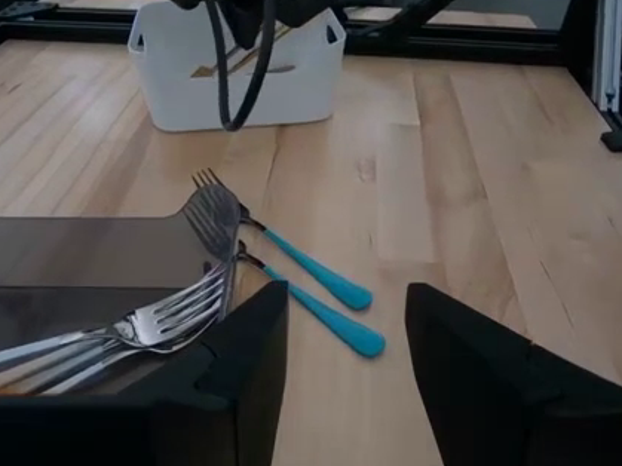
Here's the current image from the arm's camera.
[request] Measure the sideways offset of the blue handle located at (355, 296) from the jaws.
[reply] 19 mm to the right
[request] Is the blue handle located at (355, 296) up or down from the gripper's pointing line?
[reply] down
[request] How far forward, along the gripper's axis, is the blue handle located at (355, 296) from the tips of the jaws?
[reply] 182 mm
